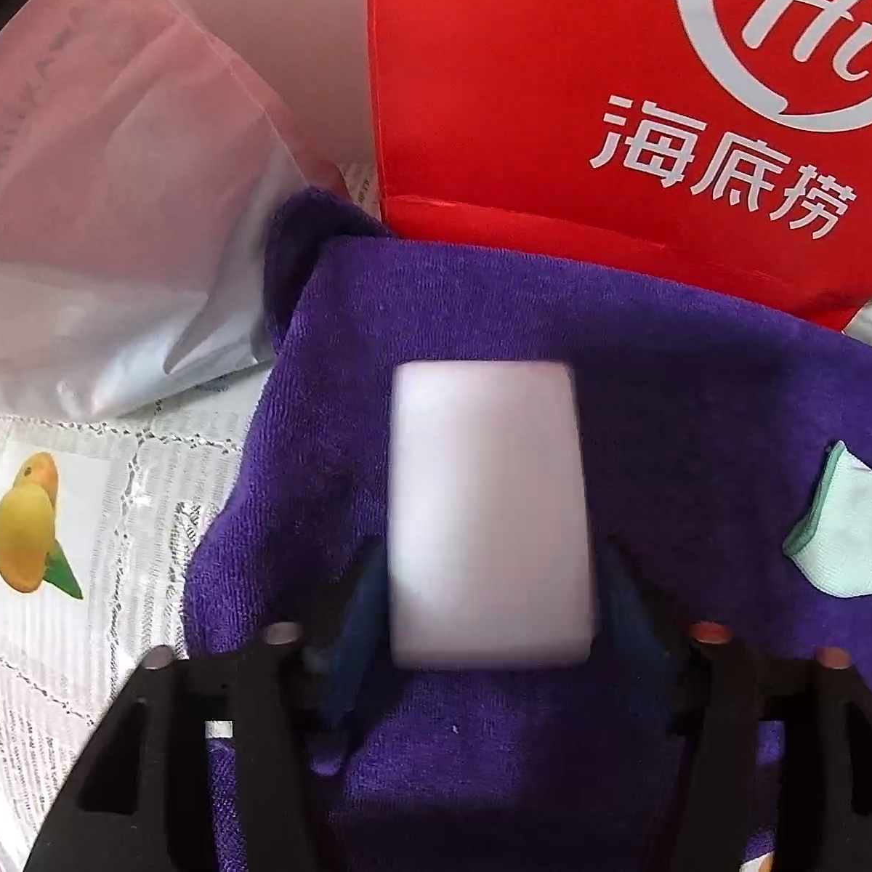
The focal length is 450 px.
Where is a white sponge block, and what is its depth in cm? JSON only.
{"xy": [488, 548], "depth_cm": 9.9}
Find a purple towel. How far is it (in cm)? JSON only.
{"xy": [714, 404], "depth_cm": 16.7}
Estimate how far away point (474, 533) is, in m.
0.10
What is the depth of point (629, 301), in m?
0.15
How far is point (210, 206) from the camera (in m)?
0.10
